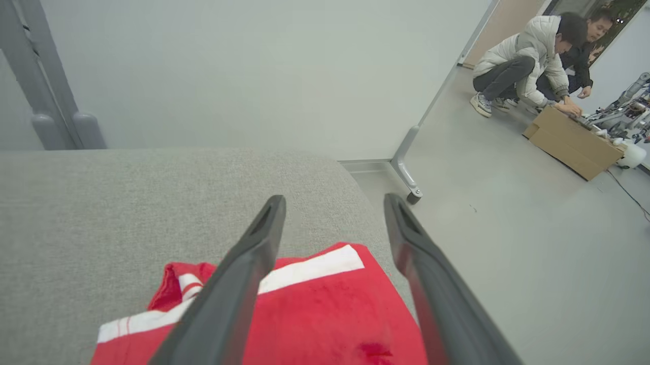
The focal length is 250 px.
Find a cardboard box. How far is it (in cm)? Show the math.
Pixel: (556, 133)
Endpoints: (561, 161), (584, 127)
Apparent size = √((584 - 561)² + (161 - 127)²) = 41 px
Actual size ≈ 27.2 cm
Distance = focal length · actual size / apparent size = 250 · 27.2 / 41 = 165.9 cm
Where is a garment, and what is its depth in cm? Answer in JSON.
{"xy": [531, 43], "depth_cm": 168.4}
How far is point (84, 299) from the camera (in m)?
0.181
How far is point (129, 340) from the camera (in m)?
0.136
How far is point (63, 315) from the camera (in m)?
0.170
